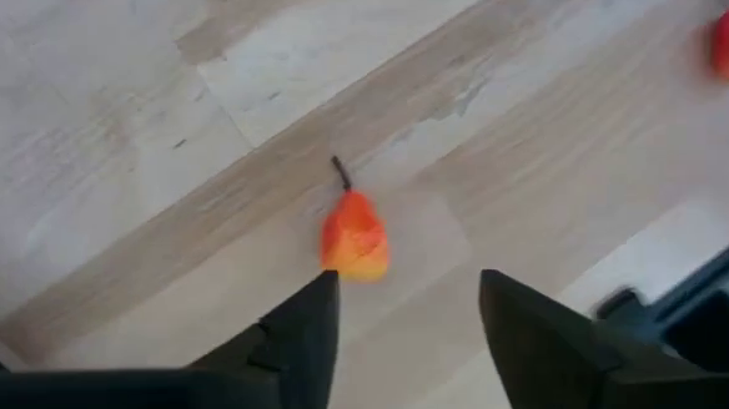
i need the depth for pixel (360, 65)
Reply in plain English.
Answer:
That's 16.7 centimetres.
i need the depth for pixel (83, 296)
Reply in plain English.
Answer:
That's 16.0 centimetres.
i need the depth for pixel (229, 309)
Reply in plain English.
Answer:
That's 17.4 centimetres.
